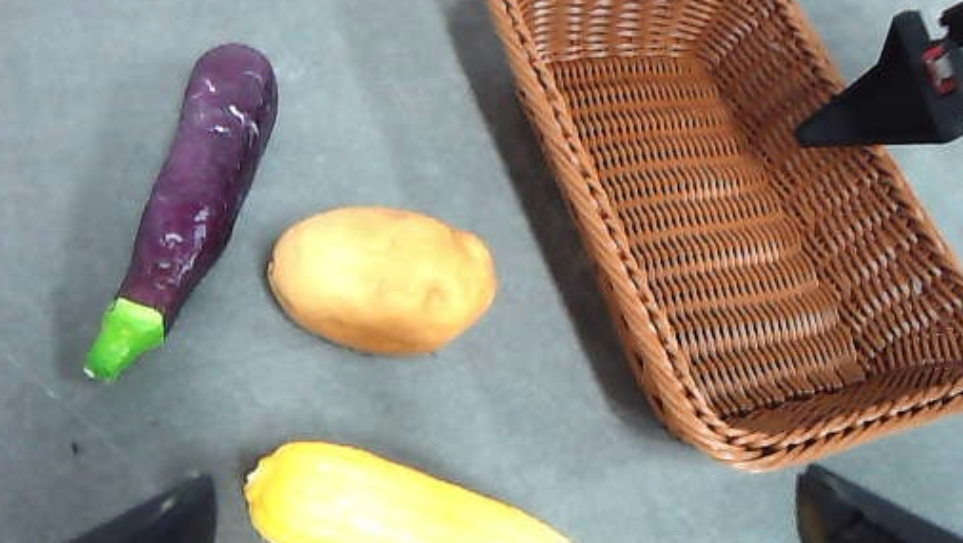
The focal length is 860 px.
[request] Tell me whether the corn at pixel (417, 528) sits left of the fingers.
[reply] yes
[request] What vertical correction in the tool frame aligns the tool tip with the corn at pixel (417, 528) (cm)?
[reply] For the arm to point straight at the corn at pixel (417, 528), its up/down shift in the gripper's frame is 10.5cm down.
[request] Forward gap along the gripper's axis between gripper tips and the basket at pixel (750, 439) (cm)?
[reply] Roughly 19.2cm ahead of the tips.
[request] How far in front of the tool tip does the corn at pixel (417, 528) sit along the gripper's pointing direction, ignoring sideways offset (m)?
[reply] 0.149m ahead.
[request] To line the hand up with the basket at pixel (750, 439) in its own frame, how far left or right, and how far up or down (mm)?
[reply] The gripper should go 96mm to the right and 92mm down.
